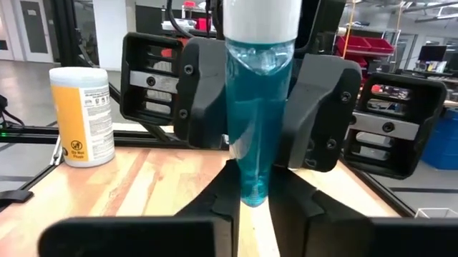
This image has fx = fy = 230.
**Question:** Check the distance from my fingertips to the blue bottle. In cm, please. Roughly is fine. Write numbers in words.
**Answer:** Six centimetres

